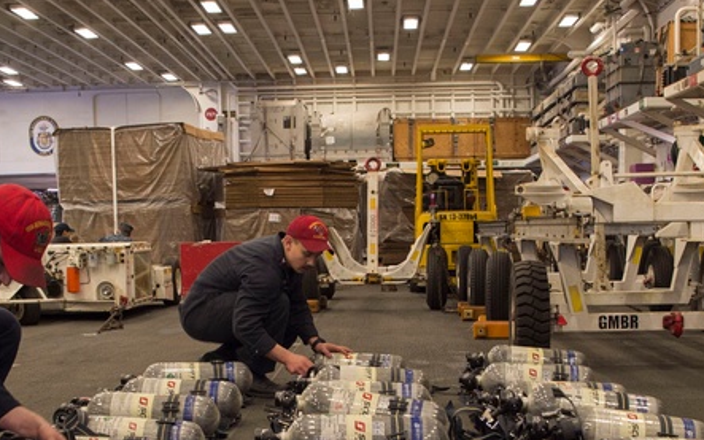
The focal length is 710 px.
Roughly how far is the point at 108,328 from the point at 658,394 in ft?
21.1

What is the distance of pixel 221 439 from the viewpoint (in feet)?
14.3

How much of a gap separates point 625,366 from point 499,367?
213 cm

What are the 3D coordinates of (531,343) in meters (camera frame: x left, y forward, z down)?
(-1.47, 5.88, 1.02)

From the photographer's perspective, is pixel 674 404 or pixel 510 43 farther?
pixel 510 43

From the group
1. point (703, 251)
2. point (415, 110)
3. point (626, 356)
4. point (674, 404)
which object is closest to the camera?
point (674, 404)

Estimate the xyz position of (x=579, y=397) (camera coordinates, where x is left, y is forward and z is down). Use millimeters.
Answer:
(-1309, 4137, 1025)

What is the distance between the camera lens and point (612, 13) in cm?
1432

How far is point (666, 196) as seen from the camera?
6919 millimetres

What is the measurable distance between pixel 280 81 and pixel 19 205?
20.0 m

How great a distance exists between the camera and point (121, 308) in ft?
30.2

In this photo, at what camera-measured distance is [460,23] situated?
16.2 metres

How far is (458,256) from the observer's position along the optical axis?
10.4m

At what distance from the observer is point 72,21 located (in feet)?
49.6

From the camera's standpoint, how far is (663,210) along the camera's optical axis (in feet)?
18.7

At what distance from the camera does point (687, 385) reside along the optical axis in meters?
5.63

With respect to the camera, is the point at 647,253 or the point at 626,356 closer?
the point at 626,356

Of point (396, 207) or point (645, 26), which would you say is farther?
point (396, 207)

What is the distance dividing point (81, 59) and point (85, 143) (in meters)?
7.67

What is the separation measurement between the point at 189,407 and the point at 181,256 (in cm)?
720

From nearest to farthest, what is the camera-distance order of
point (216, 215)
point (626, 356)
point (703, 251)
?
1. point (626, 356)
2. point (703, 251)
3. point (216, 215)

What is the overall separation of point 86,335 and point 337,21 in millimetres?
10170

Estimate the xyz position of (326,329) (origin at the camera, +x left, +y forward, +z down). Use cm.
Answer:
(31, 854, 132)
